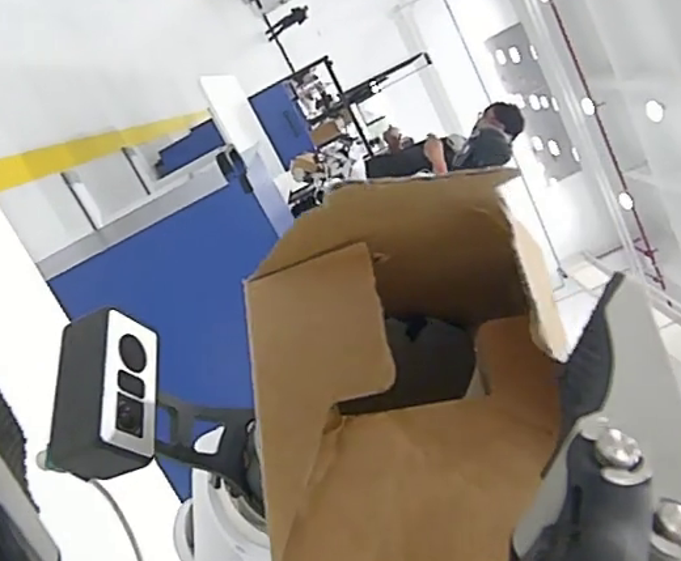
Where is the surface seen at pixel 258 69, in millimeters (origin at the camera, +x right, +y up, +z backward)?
(-780, 2025, -5905)

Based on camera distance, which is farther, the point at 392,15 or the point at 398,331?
the point at 392,15

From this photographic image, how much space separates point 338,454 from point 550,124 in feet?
24.078

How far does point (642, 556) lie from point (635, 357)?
0.037 meters

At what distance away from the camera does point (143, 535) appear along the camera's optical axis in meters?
0.543

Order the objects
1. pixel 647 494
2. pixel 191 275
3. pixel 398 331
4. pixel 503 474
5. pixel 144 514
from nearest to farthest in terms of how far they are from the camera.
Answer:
pixel 647 494 < pixel 503 474 < pixel 398 331 < pixel 144 514 < pixel 191 275

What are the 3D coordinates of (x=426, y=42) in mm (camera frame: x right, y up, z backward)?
(889, 2459, -6468)

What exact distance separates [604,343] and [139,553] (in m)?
0.511

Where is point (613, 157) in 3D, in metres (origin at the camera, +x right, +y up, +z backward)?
(2.971, 1.345, -7.035)

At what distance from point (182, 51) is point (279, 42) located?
2.021 meters

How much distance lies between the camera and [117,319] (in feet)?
0.884

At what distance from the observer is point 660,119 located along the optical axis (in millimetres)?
6258

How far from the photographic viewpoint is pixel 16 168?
191.0cm

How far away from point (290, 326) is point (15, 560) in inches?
3.69

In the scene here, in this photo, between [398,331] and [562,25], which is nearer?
[398,331]

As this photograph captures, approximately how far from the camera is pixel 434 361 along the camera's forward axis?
16.5 cm

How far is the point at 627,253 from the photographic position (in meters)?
7.245

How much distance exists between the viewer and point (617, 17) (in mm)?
6178

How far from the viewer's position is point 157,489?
59.5 cm

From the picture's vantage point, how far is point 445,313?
0.169 meters

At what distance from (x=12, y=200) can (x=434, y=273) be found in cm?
195.9

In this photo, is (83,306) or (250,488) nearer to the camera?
(250,488)

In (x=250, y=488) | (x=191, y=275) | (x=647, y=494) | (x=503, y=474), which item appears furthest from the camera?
(x=191, y=275)
